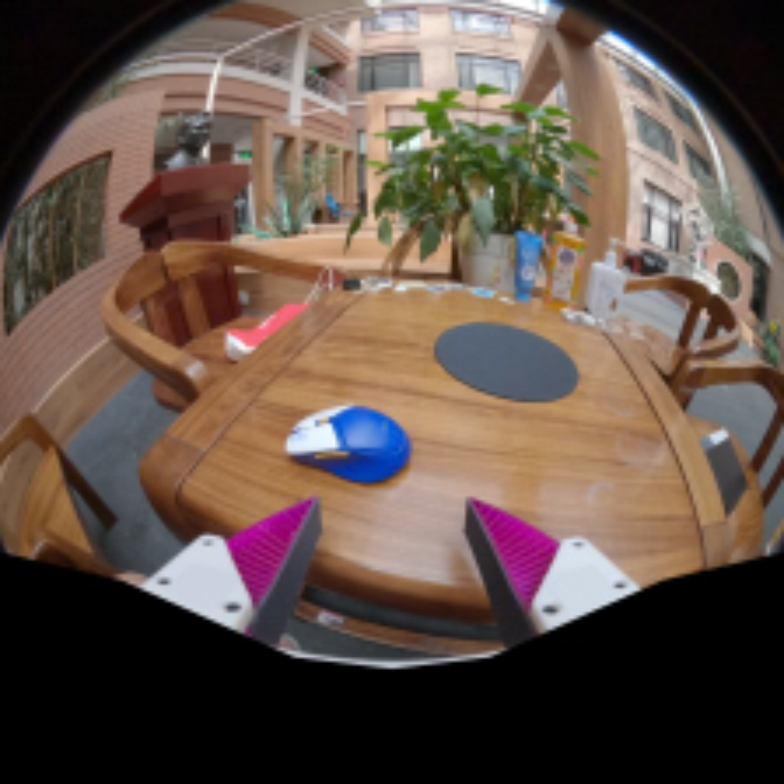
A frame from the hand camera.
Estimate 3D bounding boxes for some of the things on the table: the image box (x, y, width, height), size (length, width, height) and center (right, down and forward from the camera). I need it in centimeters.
1. blue and white mouse: [287, 406, 123, 77]; [10.0, 4.9, 3.7]; [-3.6, 4.5, 25.4] cm

